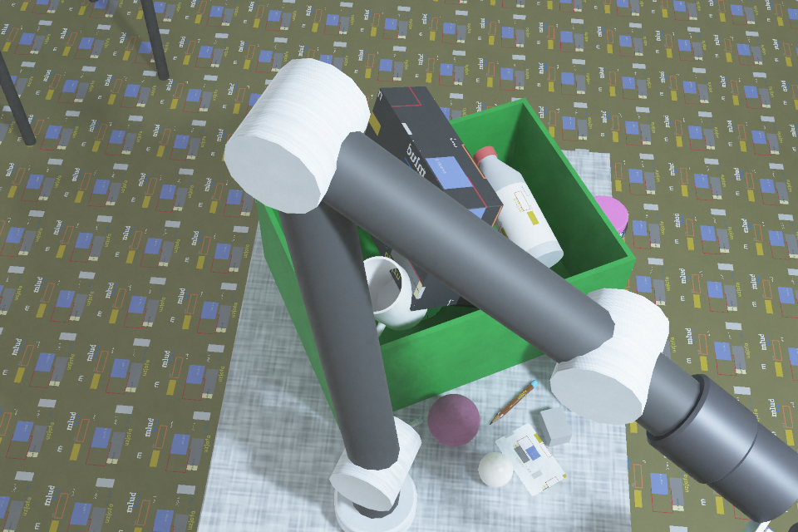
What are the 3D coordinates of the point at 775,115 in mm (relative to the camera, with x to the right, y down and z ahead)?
(980, -390, 2607)

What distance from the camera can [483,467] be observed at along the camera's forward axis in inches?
48.49

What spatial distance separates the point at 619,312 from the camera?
2.637ft

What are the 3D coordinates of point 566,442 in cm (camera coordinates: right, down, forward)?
(21.5, 22.7, 129.0)

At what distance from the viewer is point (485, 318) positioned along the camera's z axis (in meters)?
1.211

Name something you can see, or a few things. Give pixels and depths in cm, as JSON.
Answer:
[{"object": "ball", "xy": [453, 420], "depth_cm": 123.5}, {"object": "card", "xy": [530, 459], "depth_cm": 127.6}]

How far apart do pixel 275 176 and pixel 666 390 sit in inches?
13.95

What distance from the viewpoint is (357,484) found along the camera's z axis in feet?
3.567

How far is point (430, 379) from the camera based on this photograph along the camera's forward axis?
4.197ft

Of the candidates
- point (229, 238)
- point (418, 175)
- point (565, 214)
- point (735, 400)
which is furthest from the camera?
point (229, 238)

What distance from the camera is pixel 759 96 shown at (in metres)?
2.646

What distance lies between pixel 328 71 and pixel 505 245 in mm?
186

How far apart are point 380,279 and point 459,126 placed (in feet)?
0.838

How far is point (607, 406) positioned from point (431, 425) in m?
0.473

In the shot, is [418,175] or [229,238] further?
[229,238]

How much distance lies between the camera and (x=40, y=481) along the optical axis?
1.983 meters

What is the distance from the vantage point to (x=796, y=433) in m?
2.086

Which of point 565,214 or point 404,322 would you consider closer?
point 404,322
